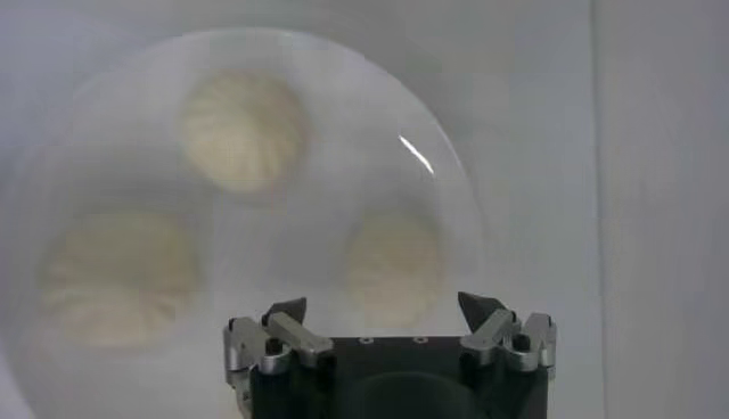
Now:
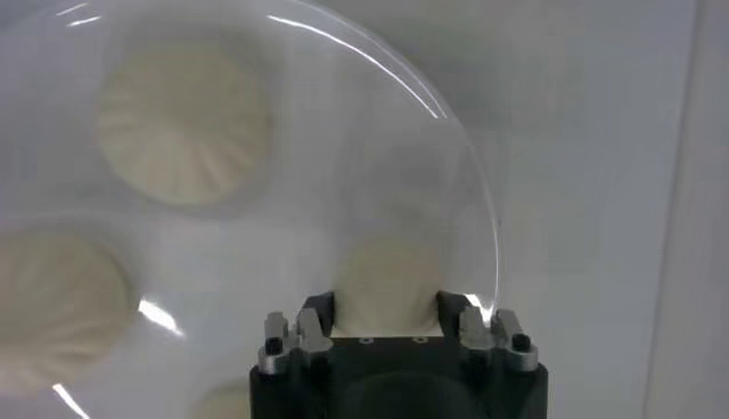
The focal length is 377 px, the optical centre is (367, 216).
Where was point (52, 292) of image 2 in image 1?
[128, 273]
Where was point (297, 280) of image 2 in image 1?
[323, 260]
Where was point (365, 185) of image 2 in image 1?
[371, 181]
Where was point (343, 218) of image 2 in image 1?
[356, 208]
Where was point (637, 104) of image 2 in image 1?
[562, 118]
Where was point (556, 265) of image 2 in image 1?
[520, 242]
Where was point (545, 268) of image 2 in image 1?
[512, 244]
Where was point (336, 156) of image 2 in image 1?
[348, 160]
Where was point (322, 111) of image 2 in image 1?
[336, 126]
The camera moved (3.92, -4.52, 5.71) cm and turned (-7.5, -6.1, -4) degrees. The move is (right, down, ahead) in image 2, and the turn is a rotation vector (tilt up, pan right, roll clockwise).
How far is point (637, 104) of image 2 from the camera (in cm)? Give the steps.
Match in image 1: (562, 118)
Lens distortion: small
With the camera's turn undone = (562, 118) rotated by (7.5, 6.1, 4) degrees = (635, 72)
Parallax in y = 72 - 104 = -32 px
Pixels from centre = 72 - 216 = -144 px
Depth = (focal length * move down - pixels from centre * move ahead) / parallax = (377 * (-4.52) - (-144) * 5.71) / (-32) = (-1704.04 - (-822.24)) / (-32) = -881.8 / (-32) = 27.6 cm
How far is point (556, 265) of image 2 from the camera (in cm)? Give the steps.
Match in image 1: (520, 242)
Lens distortion: small
With the camera's turn undone = (520, 242) rotated by (7.5, 6.1, 4) degrees = (568, 205)
Parallax in y = 205 - 265 = -60 px
Pixels from centre = 205 - 216 = -11 px
Depth = (focal length * move down - pixels from centre * move ahead) / parallax = (377 * (-4.52) - (-11) * 5.71) / (-60) = (-1704.04 - (-62.81)) / (-60) = -1641.23 / (-60) = 27.4 cm
